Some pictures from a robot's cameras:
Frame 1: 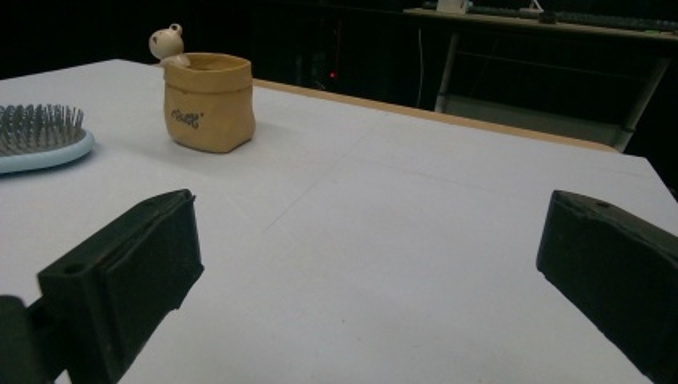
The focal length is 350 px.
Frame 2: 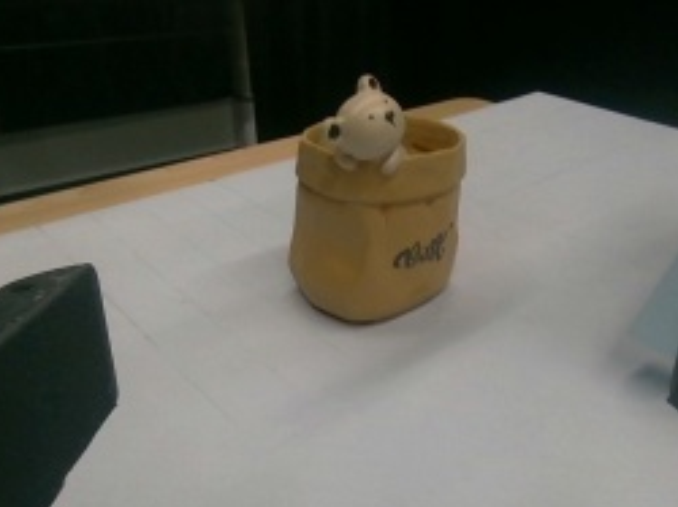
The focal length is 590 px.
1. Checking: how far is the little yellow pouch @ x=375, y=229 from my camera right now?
approximately 25.0 cm
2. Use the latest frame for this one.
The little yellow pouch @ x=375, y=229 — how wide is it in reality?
approximately 7.4 cm
